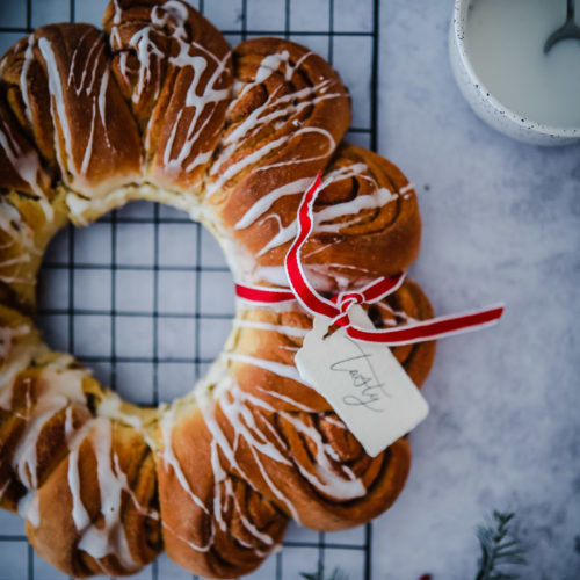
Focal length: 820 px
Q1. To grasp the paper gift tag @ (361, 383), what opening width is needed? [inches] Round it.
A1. around 2 inches

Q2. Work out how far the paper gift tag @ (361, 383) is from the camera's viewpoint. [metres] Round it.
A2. around 0.46 metres

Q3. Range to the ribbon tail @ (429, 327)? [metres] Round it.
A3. around 0.48 metres

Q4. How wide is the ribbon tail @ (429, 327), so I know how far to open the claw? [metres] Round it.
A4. around 0.01 metres

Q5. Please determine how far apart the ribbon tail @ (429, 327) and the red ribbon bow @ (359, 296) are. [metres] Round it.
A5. around 0.05 metres

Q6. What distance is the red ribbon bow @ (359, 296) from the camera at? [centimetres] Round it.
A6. around 46 centimetres

